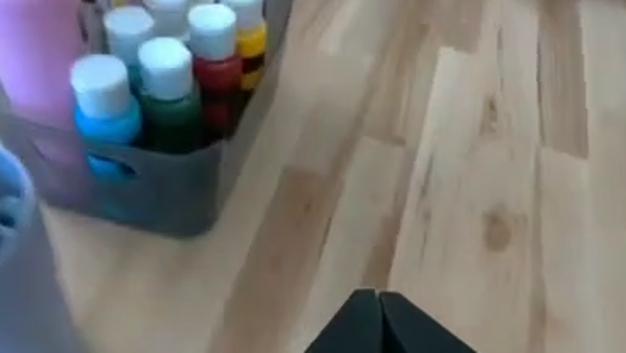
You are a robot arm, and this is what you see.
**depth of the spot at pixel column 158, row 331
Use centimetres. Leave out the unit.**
29.7

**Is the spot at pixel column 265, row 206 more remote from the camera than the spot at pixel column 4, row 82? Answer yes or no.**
Yes

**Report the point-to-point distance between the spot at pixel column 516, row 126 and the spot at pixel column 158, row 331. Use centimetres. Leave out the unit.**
31.9

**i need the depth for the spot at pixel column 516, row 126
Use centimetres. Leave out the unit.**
44.9

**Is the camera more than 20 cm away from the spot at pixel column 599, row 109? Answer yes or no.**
Yes

